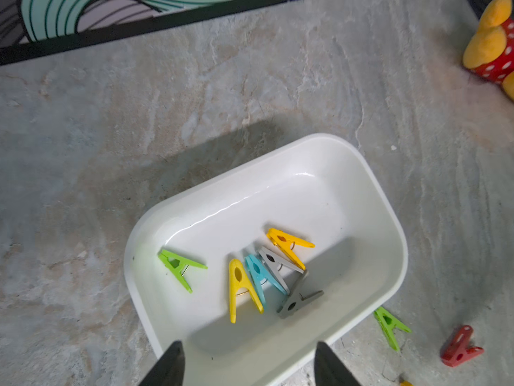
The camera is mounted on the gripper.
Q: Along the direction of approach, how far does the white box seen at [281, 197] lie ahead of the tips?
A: That'd be 20.1 cm.
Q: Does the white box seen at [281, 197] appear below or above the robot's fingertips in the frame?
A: In the frame, the white box seen at [281, 197] is above the robot's fingertips.
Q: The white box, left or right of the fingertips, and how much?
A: 3.9 cm right to line up with the white box.
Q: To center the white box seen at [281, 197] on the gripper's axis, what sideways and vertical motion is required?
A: In the end effector's frame, pointing the fingers straight at the white box seen at [281, 197] calls for a shift of 3.9 cm right and 2.2 cm down.
